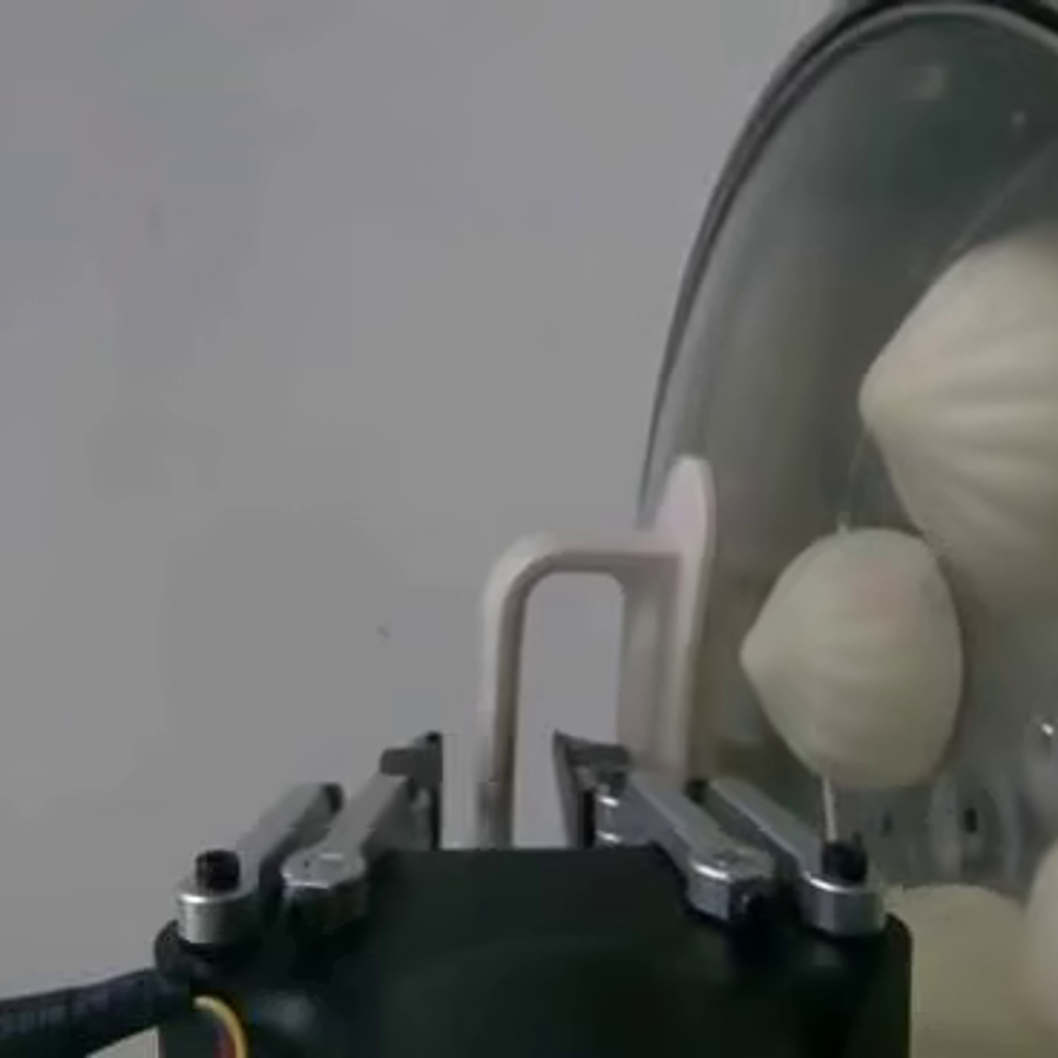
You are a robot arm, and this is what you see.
the baozi located at (x=855, y=633) grasp width (centimeters): 6.0
depth at the baozi located at (x=855, y=633) (centimeters): 26.1
